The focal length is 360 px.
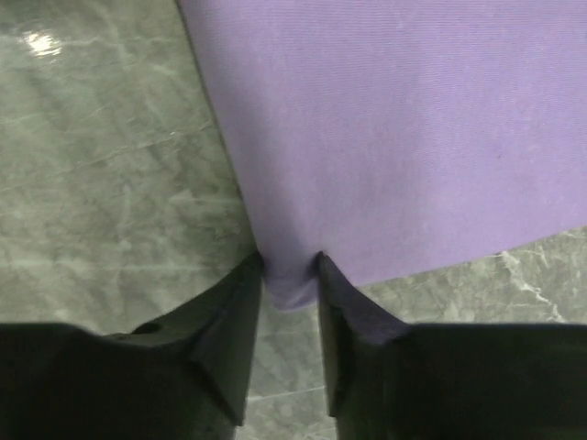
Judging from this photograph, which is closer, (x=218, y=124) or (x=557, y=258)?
(x=218, y=124)

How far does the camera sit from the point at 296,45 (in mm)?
113

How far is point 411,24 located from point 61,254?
0.144 m

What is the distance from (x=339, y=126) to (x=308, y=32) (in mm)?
32

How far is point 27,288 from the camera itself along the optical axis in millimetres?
129

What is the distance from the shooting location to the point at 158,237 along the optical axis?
13.6 cm

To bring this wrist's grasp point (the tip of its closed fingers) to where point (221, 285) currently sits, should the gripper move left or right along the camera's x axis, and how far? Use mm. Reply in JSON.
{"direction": "left", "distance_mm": 18}

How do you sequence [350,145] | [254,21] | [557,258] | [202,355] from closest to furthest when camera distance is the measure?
[202,355] → [254,21] → [350,145] → [557,258]

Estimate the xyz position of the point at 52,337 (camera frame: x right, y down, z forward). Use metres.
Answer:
(-0.023, 0.011, 0.033)

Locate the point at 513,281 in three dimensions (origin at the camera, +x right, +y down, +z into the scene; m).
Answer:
(0.121, 0.036, 0.204)

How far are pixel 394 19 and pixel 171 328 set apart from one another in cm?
11.2

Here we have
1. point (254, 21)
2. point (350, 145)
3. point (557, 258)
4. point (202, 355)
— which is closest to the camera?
point (202, 355)

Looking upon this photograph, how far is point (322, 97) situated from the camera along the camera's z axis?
4.78 inches

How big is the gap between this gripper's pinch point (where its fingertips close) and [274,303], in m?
0.020

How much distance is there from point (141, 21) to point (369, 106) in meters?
0.077

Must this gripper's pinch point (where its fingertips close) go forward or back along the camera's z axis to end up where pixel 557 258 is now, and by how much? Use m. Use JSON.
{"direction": "forward", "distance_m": 0.058}

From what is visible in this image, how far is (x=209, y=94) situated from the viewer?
120 mm

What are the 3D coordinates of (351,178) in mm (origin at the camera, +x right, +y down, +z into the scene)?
(19, -15, 135)

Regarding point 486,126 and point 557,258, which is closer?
point 486,126

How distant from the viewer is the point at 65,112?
112 mm

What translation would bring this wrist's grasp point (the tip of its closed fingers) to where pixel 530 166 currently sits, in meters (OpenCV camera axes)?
(0.101, -0.040, 0.000)

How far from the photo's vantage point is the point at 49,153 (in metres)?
0.115

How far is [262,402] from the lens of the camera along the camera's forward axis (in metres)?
0.184

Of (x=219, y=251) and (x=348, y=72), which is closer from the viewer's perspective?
(x=348, y=72)

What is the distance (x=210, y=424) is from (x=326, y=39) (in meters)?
0.111

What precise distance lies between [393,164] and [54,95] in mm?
115

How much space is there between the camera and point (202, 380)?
0.065 m
